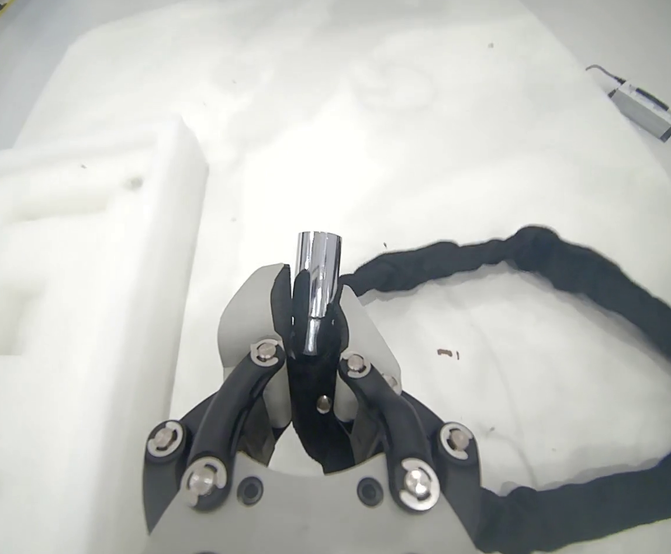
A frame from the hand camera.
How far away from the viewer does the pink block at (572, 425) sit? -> I don't see the pink block anywhere in the frame.
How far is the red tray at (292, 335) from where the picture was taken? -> I can't spot any red tray.
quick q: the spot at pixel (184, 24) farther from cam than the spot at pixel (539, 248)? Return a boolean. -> True
